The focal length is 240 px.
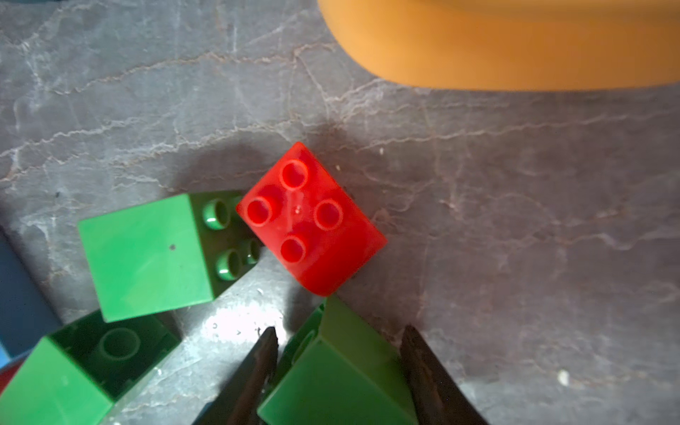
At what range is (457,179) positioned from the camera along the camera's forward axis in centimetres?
9.4

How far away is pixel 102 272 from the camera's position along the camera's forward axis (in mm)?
77

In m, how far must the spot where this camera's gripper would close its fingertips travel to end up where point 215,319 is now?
0.055

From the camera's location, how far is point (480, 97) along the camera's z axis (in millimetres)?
90

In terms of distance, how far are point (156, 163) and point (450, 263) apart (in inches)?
5.13

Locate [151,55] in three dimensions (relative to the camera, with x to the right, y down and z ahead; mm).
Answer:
(-77, -59, 99)

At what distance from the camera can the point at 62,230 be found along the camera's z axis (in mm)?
110

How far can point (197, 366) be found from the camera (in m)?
0.111

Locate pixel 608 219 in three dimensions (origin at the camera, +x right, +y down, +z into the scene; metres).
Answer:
(0.104, 0.005, 0.090)

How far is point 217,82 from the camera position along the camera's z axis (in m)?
0.098

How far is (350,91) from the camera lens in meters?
0.094

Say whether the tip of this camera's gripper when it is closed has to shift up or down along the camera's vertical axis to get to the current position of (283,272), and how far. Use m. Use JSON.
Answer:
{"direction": "up", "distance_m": 0.024}

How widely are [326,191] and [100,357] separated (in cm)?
10.3

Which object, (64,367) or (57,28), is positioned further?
(57,28)

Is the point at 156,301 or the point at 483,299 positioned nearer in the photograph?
the point at 156,301

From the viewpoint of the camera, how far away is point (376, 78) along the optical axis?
0.306ft

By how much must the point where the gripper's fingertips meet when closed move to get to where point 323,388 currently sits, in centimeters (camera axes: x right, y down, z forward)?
(-0.3, 0.1, -2.2)

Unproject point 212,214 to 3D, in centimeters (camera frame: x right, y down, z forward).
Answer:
(-3.9, 0.2, 7.6)

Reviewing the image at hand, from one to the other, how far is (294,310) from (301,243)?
0.042 meters

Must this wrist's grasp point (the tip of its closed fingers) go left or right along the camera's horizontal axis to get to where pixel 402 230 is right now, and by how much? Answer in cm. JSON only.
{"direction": "right", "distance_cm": 2.8}

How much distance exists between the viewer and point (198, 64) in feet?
0.322

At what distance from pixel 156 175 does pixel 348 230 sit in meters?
0.088

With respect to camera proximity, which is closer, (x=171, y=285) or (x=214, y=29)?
(x=171, y=285)

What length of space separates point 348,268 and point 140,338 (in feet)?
0.314

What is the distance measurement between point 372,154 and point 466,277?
2.38 inches
